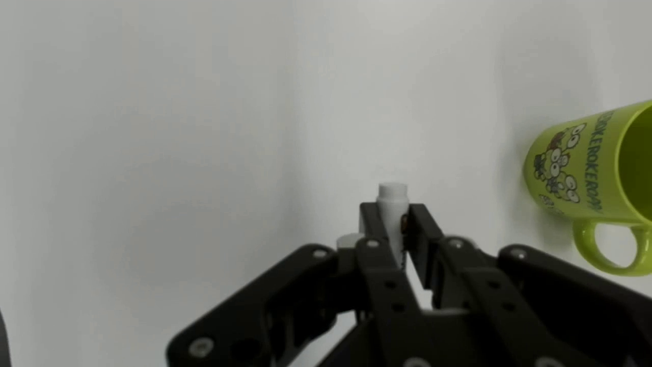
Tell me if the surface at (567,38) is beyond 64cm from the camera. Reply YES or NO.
NO.

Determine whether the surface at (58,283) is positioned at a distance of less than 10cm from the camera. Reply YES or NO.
NO.

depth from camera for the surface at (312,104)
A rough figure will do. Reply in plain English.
Roughly 31cm from the viewpoint.

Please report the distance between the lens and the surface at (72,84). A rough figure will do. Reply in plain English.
Roughly 30cm.

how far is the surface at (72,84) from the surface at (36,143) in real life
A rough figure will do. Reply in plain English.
Somewhere around 6cm.

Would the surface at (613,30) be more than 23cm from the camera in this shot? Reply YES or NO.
YES.

